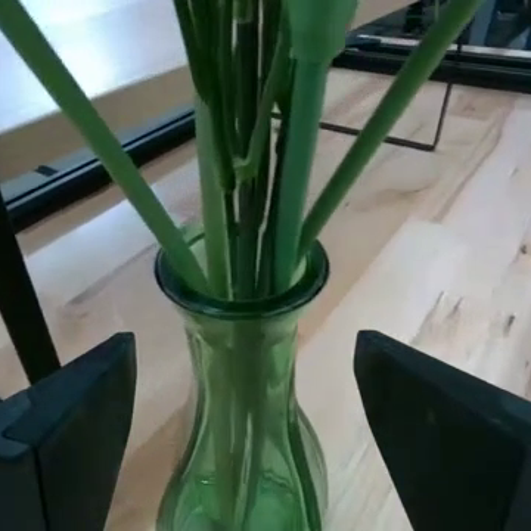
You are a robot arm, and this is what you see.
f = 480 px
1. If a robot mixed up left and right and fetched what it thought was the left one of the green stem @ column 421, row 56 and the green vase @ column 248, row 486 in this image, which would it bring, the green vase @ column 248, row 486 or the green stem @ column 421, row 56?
The green stem.
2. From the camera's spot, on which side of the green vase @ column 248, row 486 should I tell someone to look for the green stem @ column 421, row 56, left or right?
Right.
